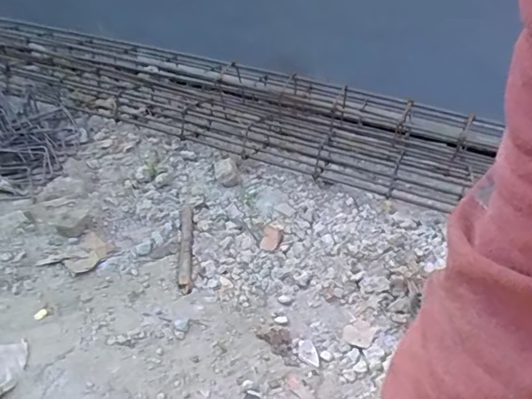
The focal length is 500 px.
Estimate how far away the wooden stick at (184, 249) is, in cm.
101.5
